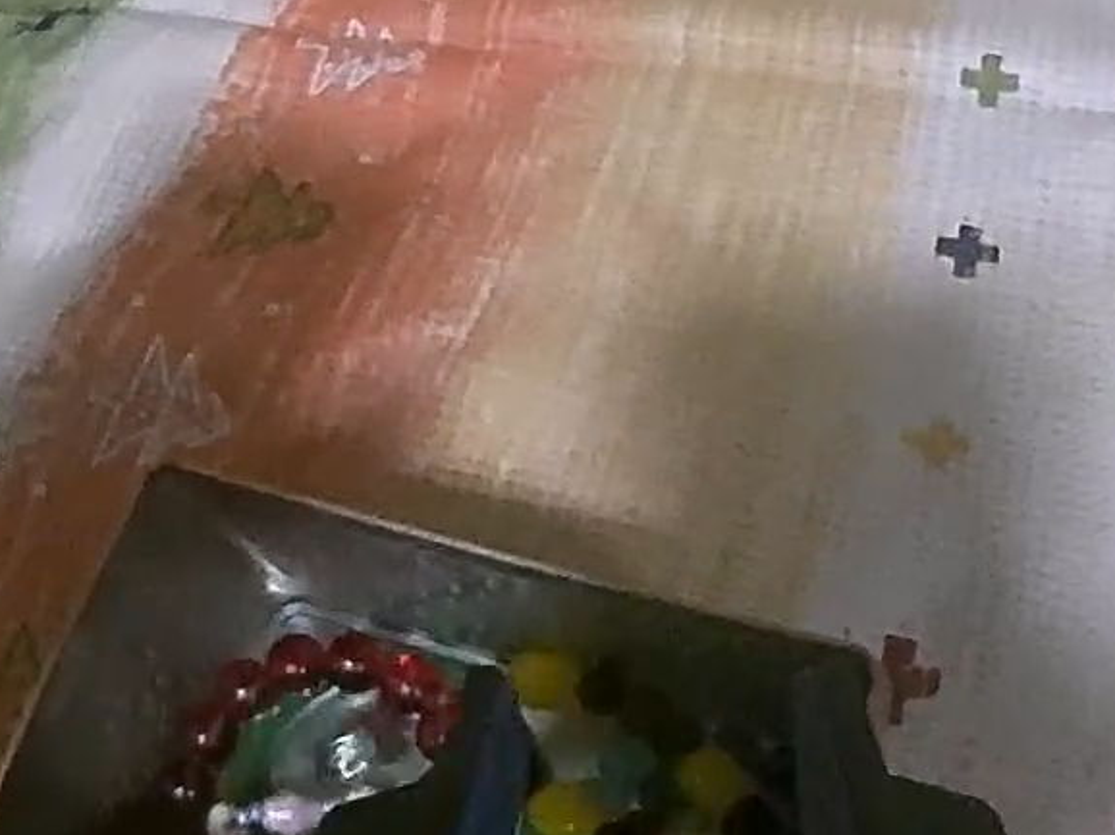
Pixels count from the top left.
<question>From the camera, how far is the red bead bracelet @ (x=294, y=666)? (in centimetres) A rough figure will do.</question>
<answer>24</answer>
